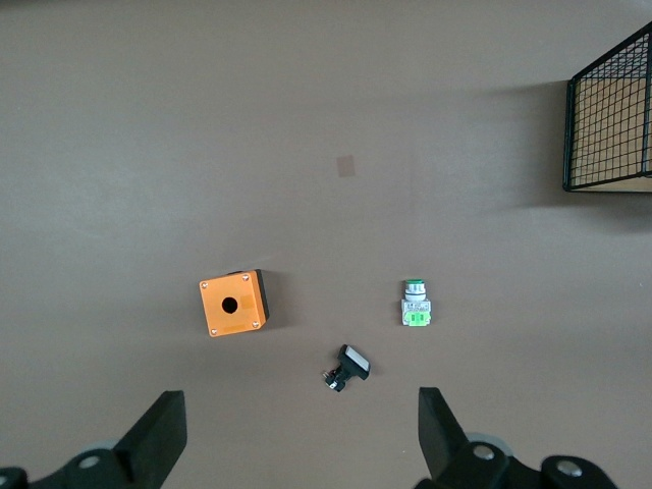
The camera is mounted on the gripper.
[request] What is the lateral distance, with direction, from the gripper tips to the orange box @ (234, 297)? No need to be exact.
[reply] 116 mm left
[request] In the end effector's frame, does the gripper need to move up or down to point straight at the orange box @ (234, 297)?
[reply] down
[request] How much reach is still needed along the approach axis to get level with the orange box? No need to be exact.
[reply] 361 mm
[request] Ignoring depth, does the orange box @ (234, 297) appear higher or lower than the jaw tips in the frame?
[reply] higher
